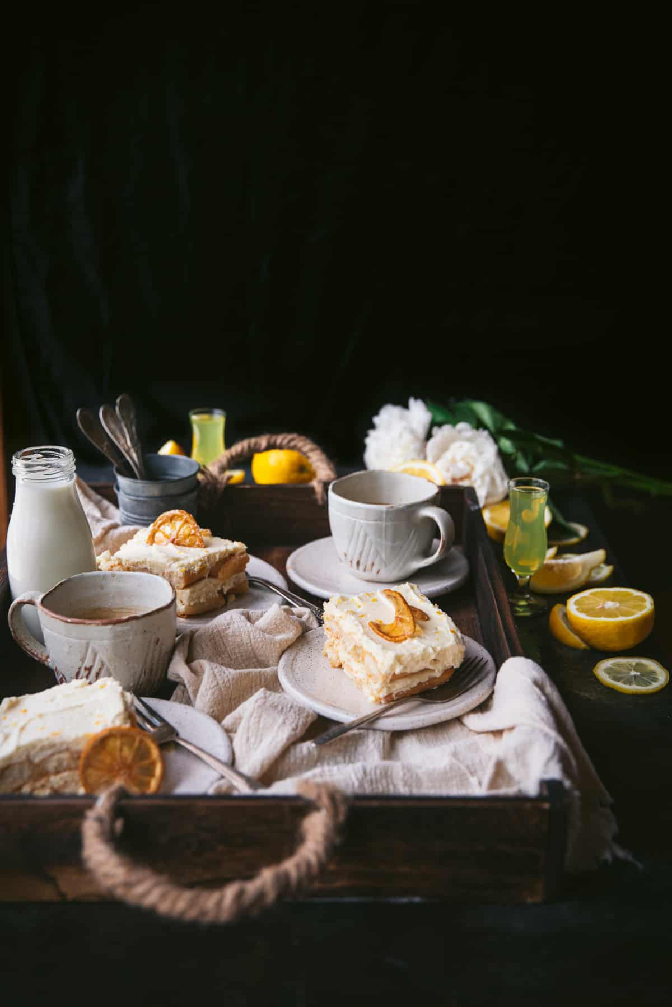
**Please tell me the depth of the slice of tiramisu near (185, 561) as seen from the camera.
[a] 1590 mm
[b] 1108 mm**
[b] 1108 mm

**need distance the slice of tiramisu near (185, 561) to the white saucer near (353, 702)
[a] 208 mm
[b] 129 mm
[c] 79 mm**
[a] 208 mm

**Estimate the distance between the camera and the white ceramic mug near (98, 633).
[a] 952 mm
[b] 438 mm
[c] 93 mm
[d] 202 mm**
[a] 952 mm

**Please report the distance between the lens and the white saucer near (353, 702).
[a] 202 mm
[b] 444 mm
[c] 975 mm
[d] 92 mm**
[c] 975 mm

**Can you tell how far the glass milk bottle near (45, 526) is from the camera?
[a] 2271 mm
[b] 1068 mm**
[b] 1068 mm

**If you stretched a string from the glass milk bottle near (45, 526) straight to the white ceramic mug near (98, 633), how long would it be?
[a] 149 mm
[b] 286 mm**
[a] 149 mm

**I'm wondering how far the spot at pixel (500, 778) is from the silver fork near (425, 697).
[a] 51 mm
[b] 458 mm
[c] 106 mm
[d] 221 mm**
[c] 106 mm

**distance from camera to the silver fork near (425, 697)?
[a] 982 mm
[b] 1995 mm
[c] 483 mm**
[a] 982 mm

